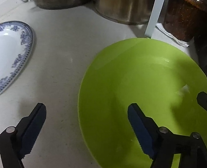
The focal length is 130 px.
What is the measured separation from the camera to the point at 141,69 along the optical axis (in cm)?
17.7

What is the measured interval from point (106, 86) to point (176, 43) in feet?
0.650

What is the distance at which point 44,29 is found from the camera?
0.686 ft

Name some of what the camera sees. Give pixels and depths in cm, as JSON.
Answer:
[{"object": "large lime-green plate", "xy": [140, 75], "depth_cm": 17.1}]

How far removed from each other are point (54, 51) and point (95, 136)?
0.141 meters

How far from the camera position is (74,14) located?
24.5 cm

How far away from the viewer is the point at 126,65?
0.171 metres

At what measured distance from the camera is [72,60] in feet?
0.578

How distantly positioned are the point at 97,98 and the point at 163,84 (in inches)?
3.96

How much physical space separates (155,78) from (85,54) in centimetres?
11.0

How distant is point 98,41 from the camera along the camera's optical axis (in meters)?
0.202

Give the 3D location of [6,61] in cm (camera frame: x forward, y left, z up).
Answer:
(16.0, 15.8, 3.4)

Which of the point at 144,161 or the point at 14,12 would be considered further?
the point at 14,12

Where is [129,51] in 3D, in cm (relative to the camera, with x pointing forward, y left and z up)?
(17.7, -3.8, 4.6)

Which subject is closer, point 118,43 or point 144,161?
point 144,161

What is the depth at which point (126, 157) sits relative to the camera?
0.111 metres

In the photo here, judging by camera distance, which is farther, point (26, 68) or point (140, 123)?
point (26, 68)

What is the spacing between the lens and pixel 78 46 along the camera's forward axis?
7.57 inches
